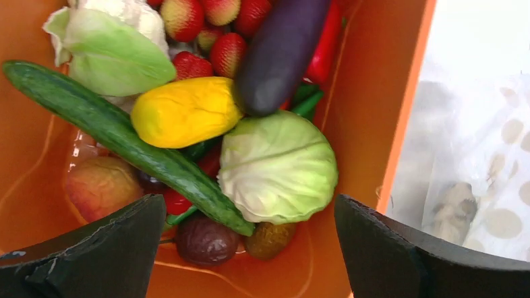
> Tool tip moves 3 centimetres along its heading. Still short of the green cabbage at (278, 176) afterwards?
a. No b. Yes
b. Yes
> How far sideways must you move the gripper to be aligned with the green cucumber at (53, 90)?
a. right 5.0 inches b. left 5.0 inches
b. left 5.0 inches
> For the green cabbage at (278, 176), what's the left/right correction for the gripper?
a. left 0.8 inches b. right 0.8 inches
b. right 0.8 inches
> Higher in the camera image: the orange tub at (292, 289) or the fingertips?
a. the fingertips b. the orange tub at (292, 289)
a. the fingertips
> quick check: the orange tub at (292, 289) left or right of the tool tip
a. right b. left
a. right
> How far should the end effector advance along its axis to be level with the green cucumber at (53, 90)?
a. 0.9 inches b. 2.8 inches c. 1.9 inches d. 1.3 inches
b. 2.8 inches
